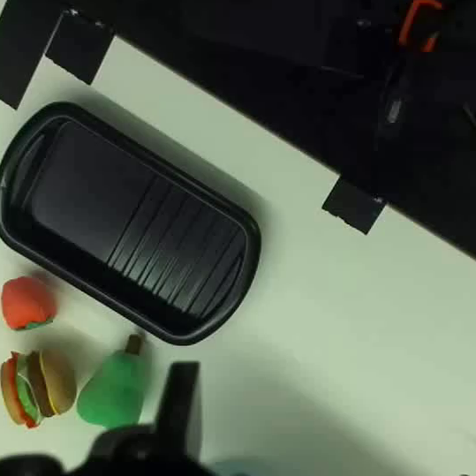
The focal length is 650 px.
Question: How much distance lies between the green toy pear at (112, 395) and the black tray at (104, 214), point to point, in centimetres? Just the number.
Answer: 18.1

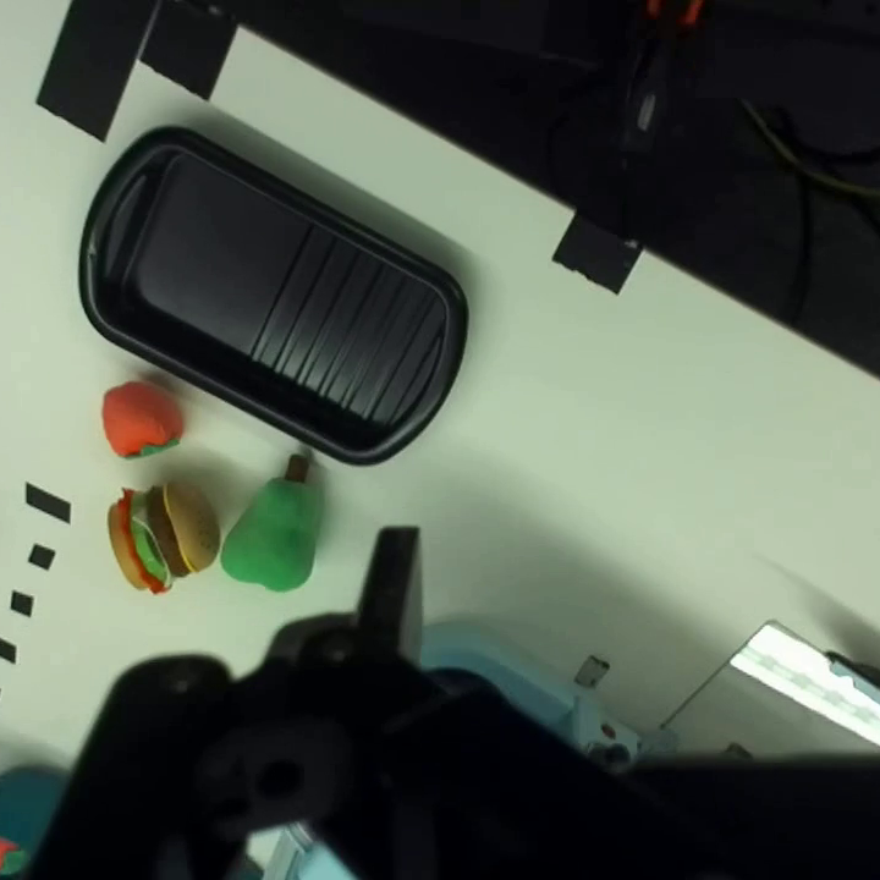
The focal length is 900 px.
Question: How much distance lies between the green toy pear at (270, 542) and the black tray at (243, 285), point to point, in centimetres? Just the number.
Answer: 18.0

